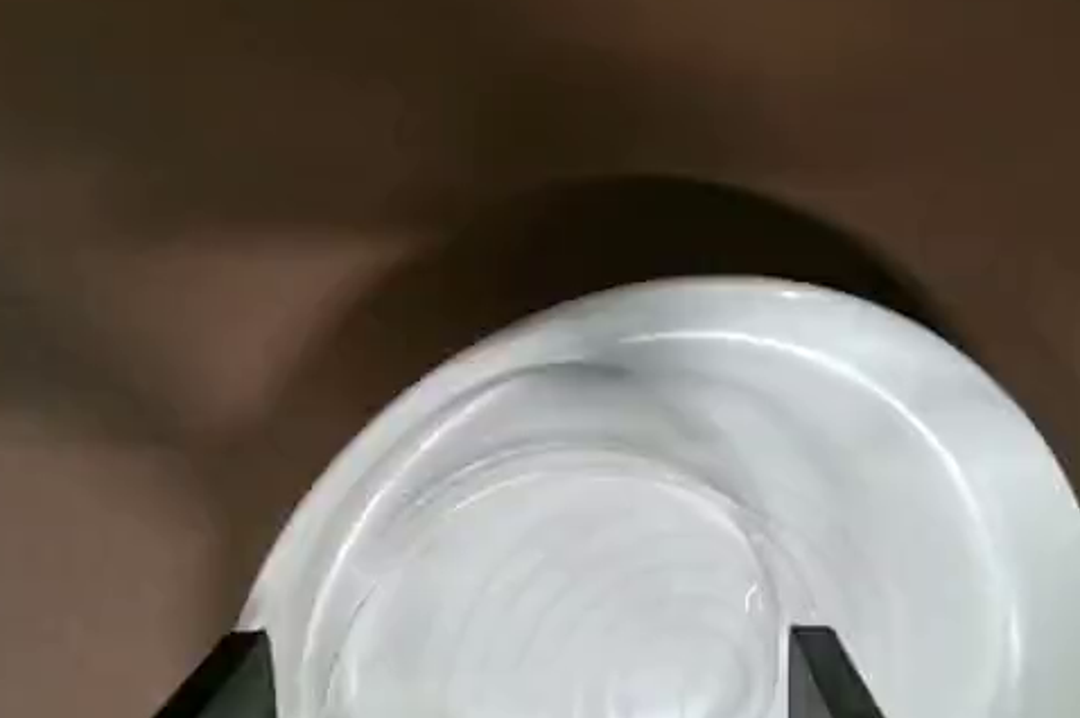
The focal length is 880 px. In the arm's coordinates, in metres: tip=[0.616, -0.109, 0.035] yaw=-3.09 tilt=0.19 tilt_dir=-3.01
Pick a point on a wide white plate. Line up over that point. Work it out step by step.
Wide white plate: at (927, 529)
Going straight down, the gripper lands at: (523, 586)
Error right in the image: about 0.091 m
Error up in the image: about 0.004 m
Image right, in the arm's axes = (cos(yaw), sin(yaw)) = (cos(-3.09), sin(-3.09)) = (-0.999, -0.052)
Image up, in the arm's axes = (-sin(yaw), cos(yaw)) = (0.052, -0.999)
Move = error right * image right + error up * image up = 0.091 * (-0.999, -0.052) + 0.004 * (0.052, -0.999) = (-0.091, -0.009) m
New position = tip + move = (0.616, -0.109) + (-0.091, -0.009) = (0.525, -0.118) m
Distance to move = sqrt((-0.091)^2 + (-0.009)^2) = 0.091 m
Lined up to begin with (within 0.02 m)? 0.091 >= 0.02, so no
